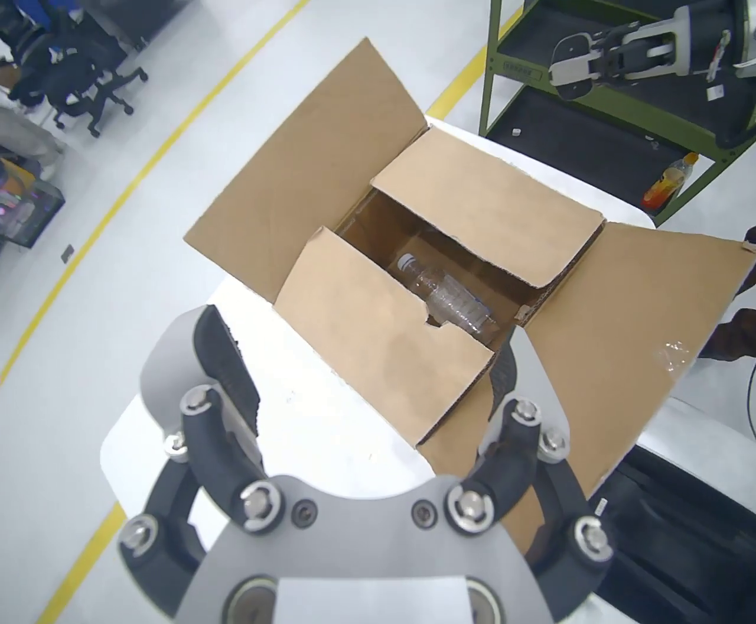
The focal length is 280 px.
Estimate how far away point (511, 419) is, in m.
0.083
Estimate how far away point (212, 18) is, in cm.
200.1
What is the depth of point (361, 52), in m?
0.310
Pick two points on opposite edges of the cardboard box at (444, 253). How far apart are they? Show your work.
True size ~ 41.6 cm
Endpoints: (275, 133), (659, 406)
Apparent size = sqrt((659 - 275)**2 + (406 - 133)**2) = 471 px
